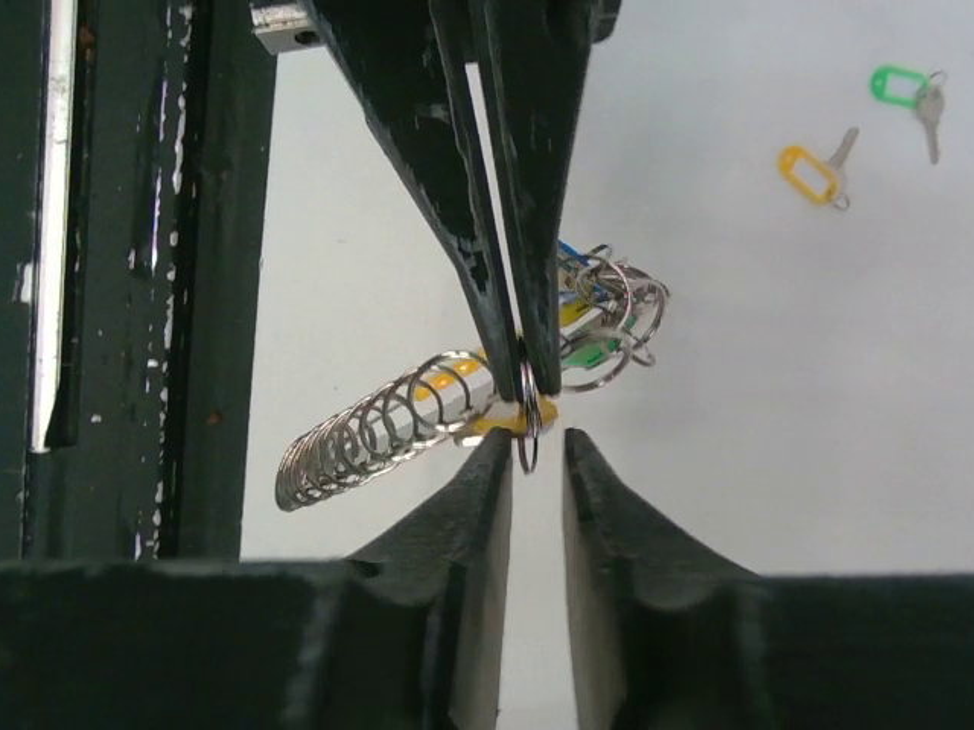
Input: If the gripper were moved 510 millimetres forward, would its fingertips pass beyond the yellow tag located at (805,171)? (yes/no)
Output: Yes
Input: For alignment with the gripper, which side of the frame should the yellow tag located at (805,171) be shifted toward?
Output: Left
Input: Which way — left or right — should the gripper slide to avoid the green tag located at (895,82)?
Output: Left
Input: Along the gripper's pointing axis, does a displacement of 500 millimetres bring the fingertips beyond the plane level with the green tag located at (895,82)? (yes/no)
Output: Yes
